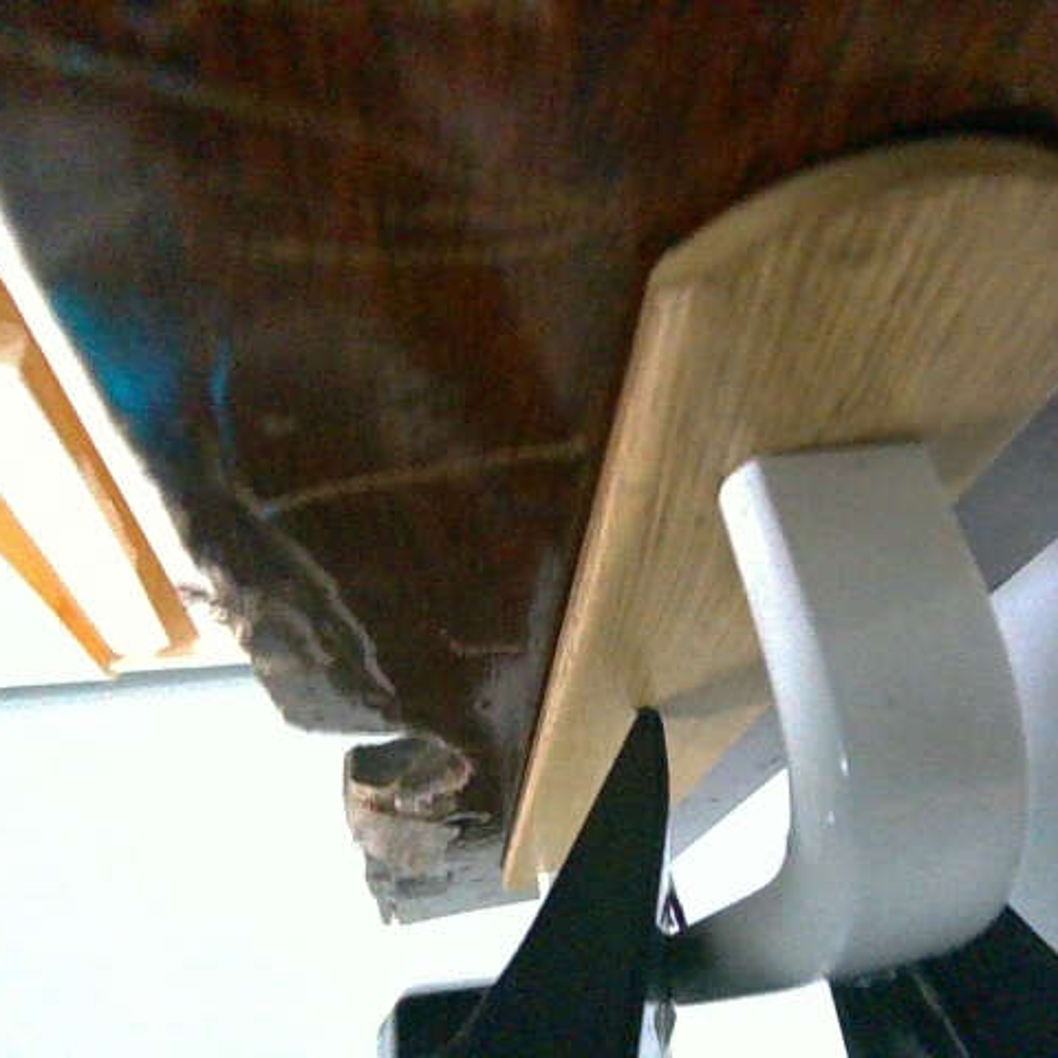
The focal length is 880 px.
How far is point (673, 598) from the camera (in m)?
0.075
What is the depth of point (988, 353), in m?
0.054
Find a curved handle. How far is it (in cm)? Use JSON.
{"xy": [889, 704], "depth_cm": 5.4}
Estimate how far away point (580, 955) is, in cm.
6.5
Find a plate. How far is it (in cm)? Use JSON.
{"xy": [845, 331], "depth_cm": 5.0}
